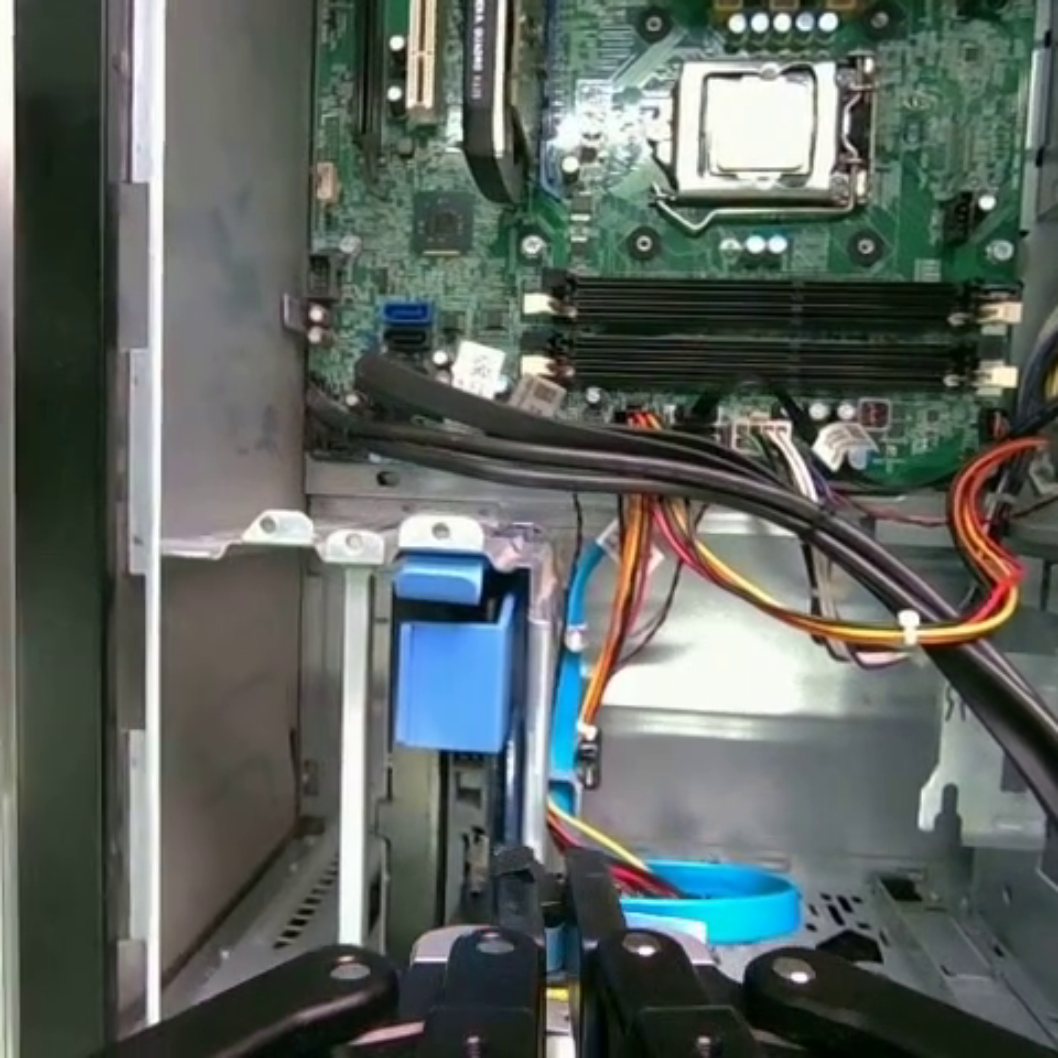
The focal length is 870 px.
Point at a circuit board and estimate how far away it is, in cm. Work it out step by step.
Location: (402, 225)
Opposite edges: (314, 197), (1021, 197)
Size in pixels = 1021 − 314 = 707 px
Actual size ≈ 24.4 cm
Depth = focal length × actual size ÷ size in pixels = 870 × 24.4 ÷ 707 = 30.0 cm
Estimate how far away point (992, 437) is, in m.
0.289
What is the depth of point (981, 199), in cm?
28.2
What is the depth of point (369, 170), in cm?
31.2
